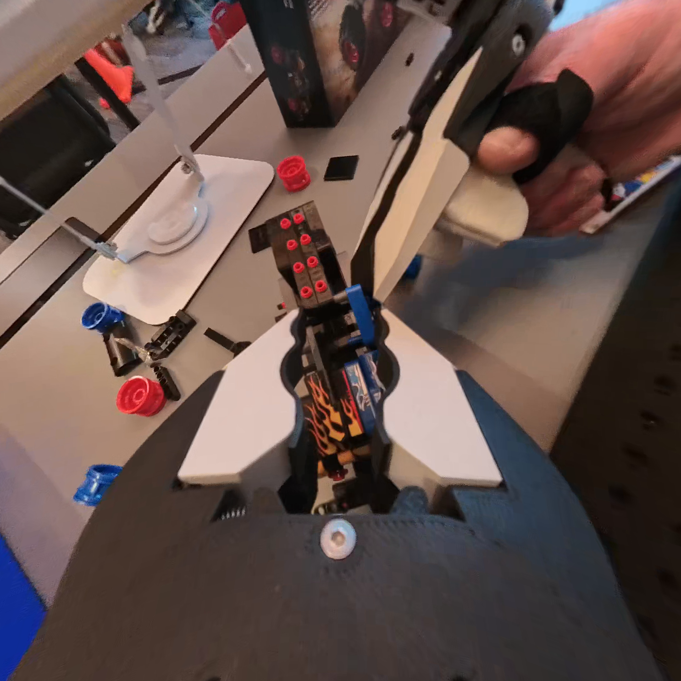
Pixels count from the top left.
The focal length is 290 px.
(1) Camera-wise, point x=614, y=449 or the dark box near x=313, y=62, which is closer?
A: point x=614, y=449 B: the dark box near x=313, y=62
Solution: A
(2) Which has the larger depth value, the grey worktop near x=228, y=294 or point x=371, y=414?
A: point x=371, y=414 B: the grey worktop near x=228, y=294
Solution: B
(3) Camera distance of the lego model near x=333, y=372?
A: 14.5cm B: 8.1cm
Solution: A
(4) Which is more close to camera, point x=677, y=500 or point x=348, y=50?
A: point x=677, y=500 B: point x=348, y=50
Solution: A
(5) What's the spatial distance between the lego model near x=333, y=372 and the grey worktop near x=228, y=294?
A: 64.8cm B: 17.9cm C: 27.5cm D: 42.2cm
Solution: B
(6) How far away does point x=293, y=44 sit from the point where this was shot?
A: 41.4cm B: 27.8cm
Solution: B
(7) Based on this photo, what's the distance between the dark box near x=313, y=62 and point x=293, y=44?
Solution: 2.3cm.
